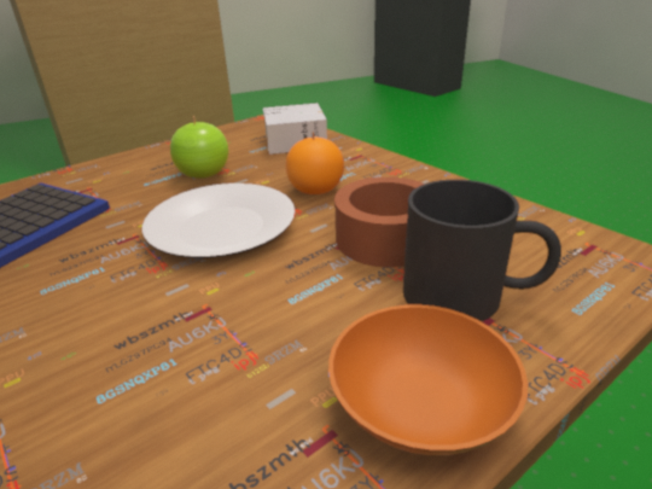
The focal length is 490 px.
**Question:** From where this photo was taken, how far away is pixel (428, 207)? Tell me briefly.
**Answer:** About 426 mm from the camera.

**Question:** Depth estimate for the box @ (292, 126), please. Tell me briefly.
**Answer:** About 720 mm from the camera.

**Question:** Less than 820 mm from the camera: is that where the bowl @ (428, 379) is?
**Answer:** Yes

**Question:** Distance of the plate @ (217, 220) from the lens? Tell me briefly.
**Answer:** Maybe 557 mm.

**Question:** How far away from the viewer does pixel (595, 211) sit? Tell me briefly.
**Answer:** Roughly 1915 mm from the viewpoint.

